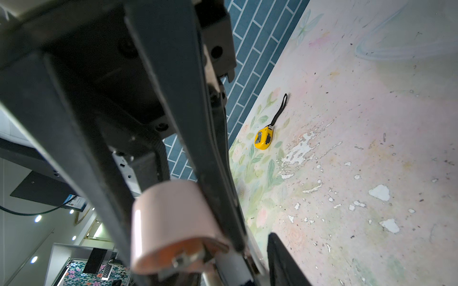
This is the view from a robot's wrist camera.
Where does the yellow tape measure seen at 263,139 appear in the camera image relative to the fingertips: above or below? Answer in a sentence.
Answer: In the camera image, the yellow tape measure seen at 263,139 is above the fingertips.
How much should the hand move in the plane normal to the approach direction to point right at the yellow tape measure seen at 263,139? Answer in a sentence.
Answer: To line the gripper up with the yellow tape measure seen at 263,139 in its own frame, it should move 3.5 in right and 3.5 in down.
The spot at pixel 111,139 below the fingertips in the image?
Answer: No.
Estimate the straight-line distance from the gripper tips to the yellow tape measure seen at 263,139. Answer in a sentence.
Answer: The straight-line distance between the gripper tips and the yellow tape measure seen at 263,139 is 14.3 in.
